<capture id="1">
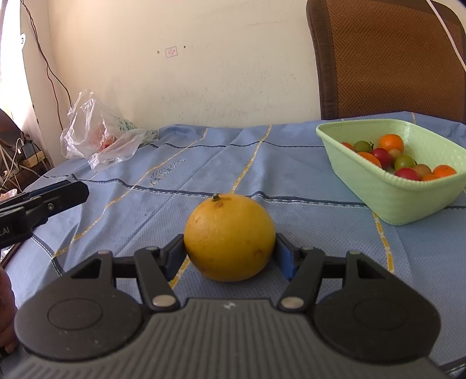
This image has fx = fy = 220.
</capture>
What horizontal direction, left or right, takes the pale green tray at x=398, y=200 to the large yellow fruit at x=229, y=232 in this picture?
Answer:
Left
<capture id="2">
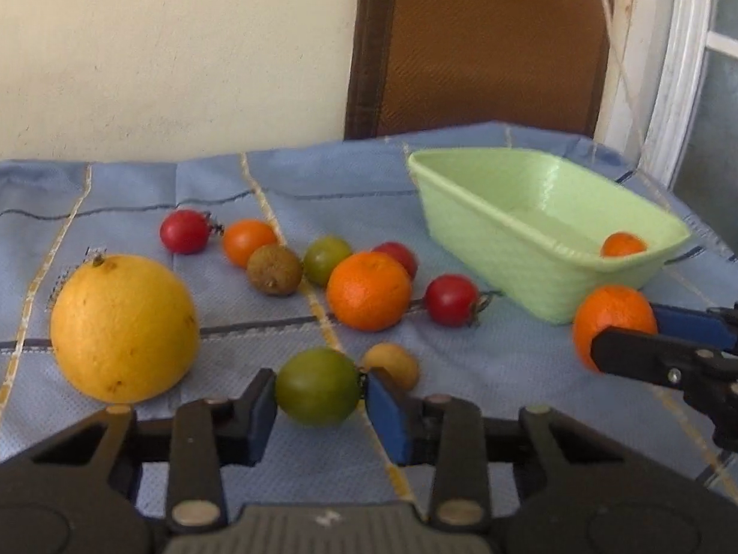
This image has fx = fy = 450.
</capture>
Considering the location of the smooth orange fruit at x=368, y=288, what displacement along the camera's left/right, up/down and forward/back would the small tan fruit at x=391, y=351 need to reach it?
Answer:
0.3 inches left, 1.0 inches up, 1.1 inches forward
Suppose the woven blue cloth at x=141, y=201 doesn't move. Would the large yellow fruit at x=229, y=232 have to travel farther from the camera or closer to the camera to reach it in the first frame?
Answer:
Farther
